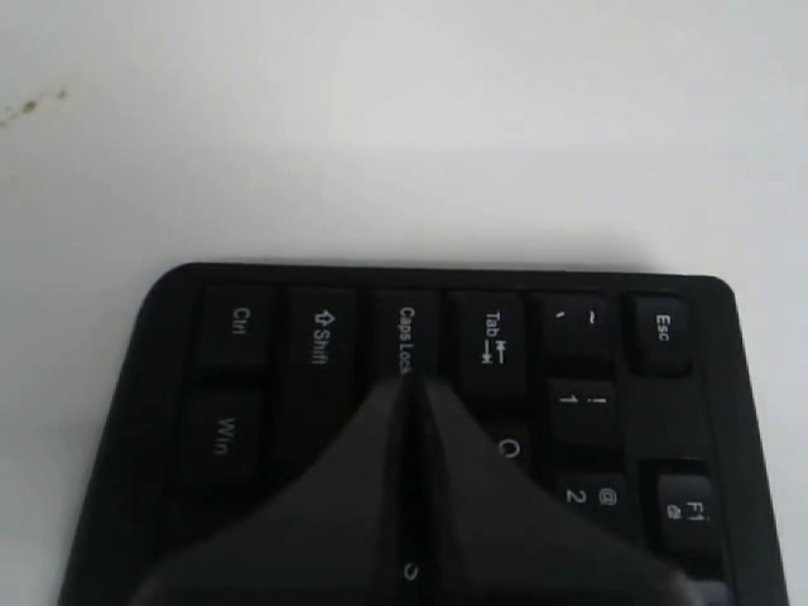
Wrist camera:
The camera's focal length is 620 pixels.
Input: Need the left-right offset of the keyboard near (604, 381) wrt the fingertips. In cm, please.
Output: 4.2cm right.
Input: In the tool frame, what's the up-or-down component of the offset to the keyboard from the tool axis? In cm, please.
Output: 0.5cm up.
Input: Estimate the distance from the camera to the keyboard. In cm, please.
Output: 13.5cm.
